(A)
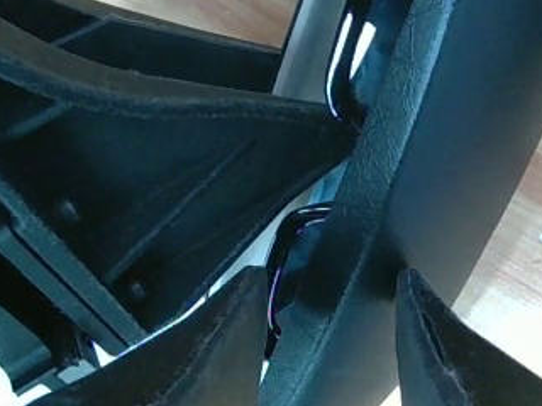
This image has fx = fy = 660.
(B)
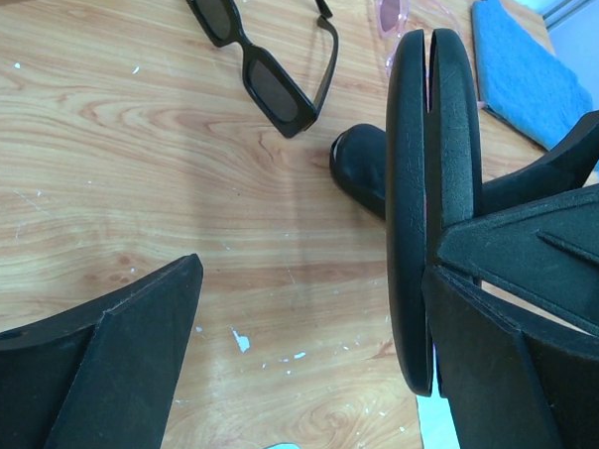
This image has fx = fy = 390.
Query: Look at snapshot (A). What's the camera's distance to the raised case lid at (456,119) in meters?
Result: 0.133 meters
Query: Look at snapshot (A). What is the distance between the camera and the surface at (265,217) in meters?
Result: 0.173 meters
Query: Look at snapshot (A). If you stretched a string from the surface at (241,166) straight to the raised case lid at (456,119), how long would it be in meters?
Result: 0.055 meters
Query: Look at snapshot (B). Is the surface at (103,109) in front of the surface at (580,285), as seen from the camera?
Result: no
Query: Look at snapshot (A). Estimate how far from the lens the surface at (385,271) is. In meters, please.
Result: 0.146 meters
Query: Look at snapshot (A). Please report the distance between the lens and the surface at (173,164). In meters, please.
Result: 0.153 meters
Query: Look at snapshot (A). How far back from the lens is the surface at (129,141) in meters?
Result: 0.144 meters
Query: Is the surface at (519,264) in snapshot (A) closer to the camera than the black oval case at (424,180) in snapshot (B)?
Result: no
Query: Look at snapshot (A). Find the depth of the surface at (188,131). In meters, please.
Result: 0.150 meters
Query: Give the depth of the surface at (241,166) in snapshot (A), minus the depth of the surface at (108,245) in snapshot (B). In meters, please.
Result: -0.057 meters
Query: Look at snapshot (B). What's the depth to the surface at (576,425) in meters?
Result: 0.062 meters
